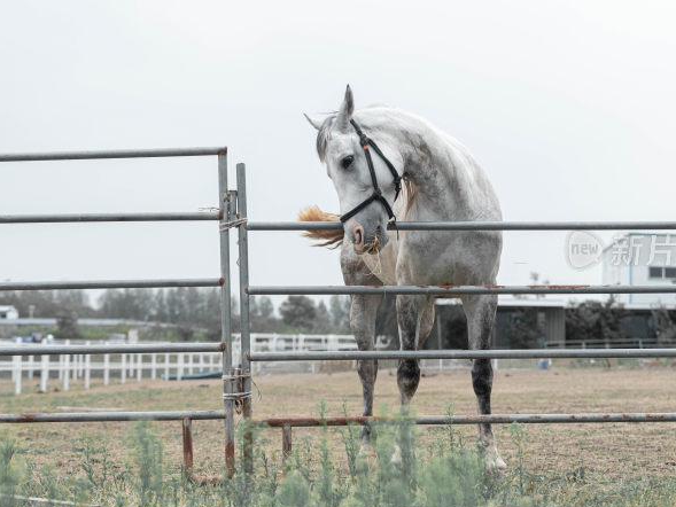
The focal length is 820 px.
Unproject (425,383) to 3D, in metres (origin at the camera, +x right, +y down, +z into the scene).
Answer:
(2.10, 3.13, 19.62)

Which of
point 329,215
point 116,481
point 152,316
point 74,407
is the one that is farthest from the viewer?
point 152,316

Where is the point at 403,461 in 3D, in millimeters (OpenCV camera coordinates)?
(173, 551, 2160)

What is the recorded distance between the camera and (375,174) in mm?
4135

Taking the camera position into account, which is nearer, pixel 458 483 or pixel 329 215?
pixel 458 483

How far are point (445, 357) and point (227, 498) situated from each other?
4.70 feet

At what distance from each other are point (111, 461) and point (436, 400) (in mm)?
6921

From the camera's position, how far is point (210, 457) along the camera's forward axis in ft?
17.1

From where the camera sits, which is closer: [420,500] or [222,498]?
[420,500]

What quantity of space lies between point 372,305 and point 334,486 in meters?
2.77

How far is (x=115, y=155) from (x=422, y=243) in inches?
69.4

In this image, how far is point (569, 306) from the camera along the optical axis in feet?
138

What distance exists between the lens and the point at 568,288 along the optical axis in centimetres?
414

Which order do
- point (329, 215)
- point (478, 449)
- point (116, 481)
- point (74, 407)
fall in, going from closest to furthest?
point (478, 449) → point (116, 481) → point (329, 215) → point (74, 407)

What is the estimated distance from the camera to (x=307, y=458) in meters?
4.56

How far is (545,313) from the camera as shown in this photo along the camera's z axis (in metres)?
42.3

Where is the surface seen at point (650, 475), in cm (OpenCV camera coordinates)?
(149, 106, 385)

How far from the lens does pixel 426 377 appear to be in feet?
78.5

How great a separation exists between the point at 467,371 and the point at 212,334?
23757mm

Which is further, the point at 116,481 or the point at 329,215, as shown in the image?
the point at 329,215

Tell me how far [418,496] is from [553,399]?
9010mm

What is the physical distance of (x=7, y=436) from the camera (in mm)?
2388

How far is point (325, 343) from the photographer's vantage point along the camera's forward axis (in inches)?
1161
